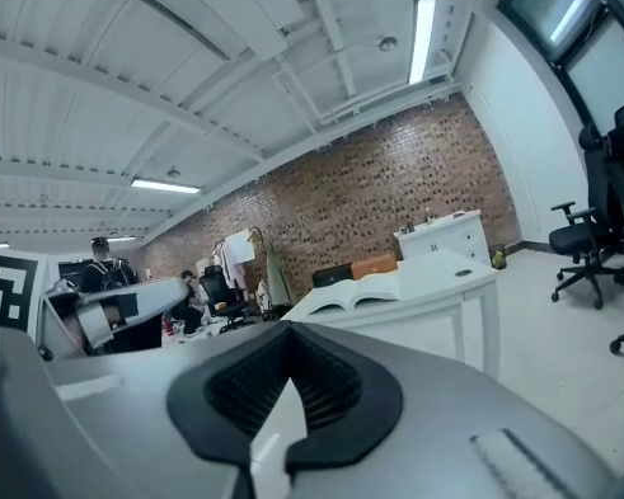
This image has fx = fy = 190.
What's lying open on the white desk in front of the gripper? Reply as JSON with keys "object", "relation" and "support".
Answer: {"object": "book", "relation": "on", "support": "white desk"}
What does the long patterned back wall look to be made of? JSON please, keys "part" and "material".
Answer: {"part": "back wall", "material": "brick"}
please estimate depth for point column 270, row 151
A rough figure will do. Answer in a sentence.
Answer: Judging by eye, point column 270, row 151 is 3.1 m from the camera.
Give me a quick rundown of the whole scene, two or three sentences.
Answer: It's an indoor workspace with a white beamed ceiling, strip lights and a pale floor, seen through a wide-angle lens. A white desk and a white cabinet stand in the middle, with office chairs to the right and clothes on a rack further back. A couple of people are in the background on the left, and part of the gripper fills the foreground.
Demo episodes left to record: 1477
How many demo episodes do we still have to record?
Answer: There are 1477 demo episodes left to record.
